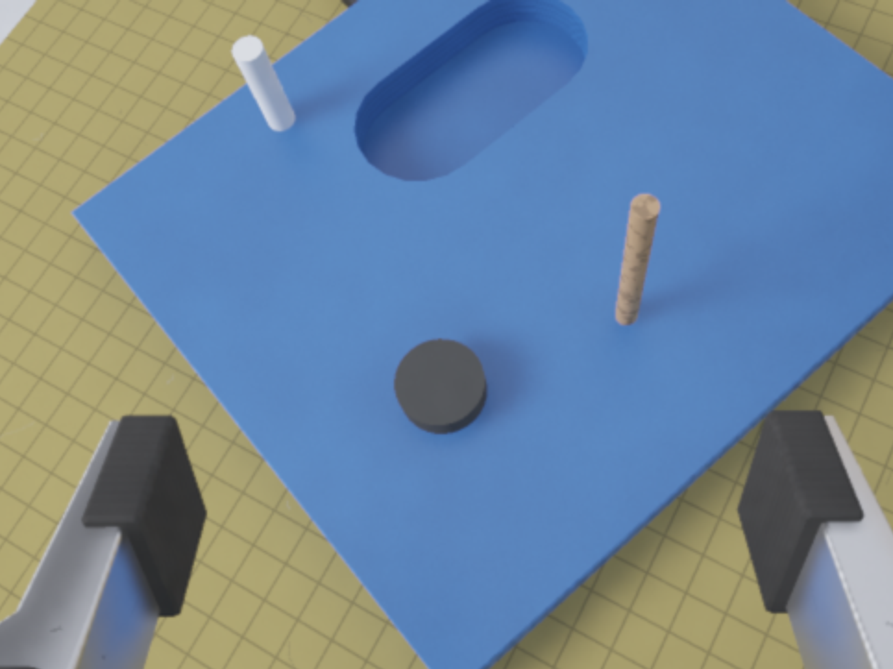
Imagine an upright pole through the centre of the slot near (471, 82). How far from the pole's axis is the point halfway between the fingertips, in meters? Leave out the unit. 0.126
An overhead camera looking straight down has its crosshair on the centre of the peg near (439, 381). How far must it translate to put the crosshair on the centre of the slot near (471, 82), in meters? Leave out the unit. 0.088
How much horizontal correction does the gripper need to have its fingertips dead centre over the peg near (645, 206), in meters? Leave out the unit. 0.063
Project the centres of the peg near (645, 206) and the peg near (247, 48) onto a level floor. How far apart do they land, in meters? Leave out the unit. 0.109
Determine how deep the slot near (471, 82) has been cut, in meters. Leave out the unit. 0.012
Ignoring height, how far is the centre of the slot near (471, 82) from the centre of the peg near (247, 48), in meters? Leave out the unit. 0.053
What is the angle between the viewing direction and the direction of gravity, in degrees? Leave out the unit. 23
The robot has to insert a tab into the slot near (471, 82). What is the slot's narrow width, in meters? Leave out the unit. 0.037
